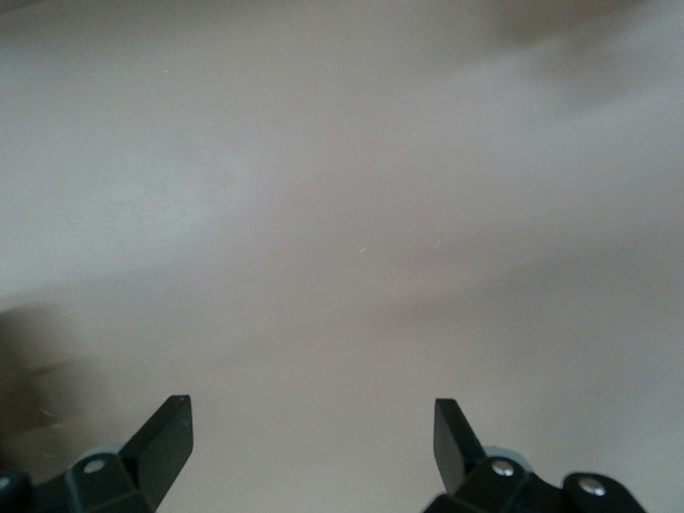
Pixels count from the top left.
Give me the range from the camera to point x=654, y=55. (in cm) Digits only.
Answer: 51.5
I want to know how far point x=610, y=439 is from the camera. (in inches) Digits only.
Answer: 23.2
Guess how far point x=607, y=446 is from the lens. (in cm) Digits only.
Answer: 59.2
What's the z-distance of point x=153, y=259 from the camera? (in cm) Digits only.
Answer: 54.5
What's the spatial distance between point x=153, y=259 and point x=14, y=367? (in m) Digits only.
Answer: 0.251
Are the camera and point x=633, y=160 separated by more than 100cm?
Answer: No
